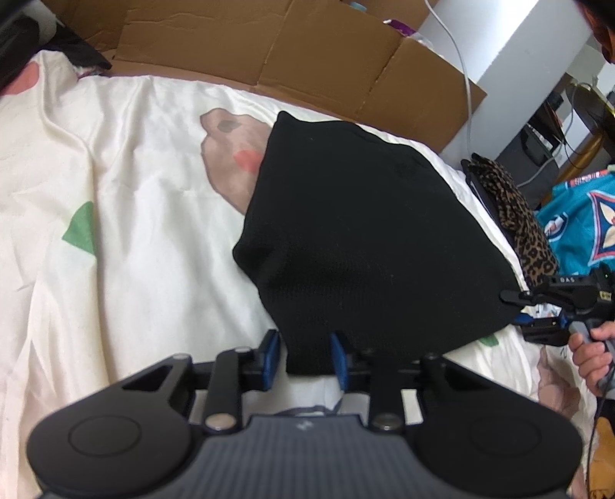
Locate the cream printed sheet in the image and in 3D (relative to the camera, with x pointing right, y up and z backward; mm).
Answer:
(134, 191), at (-119, 55, -167)

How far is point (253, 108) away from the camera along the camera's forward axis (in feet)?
1.064

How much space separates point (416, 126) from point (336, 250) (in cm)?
50.8

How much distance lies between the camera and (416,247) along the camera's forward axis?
23.9cm

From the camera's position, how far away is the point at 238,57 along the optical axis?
39.9cm

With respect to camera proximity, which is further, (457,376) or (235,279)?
(235,279)

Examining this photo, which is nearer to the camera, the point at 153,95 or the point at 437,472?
the point at 437,472

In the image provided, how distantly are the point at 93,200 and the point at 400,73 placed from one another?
0.552 meters

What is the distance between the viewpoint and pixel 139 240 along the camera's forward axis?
152 millimetres

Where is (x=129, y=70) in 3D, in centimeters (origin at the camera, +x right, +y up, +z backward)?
(-30.7, 34.8, -32.8)

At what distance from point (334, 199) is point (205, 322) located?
5.50 inches

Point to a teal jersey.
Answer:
(580, 227)

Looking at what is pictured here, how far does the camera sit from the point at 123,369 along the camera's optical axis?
4.33 inches

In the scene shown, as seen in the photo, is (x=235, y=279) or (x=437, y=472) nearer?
(x=437, y=472)

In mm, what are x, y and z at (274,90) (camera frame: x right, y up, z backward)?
(-58, 342, -458)

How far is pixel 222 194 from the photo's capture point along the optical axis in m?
0.208

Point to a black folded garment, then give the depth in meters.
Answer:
(365, 238), 0.218 meters

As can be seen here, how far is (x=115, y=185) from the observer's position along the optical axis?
159 millimetres

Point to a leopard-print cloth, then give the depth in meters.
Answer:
(511, 214), 0.428 meters

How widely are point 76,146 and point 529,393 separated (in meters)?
0.516

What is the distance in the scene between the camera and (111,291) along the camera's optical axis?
0.418ft
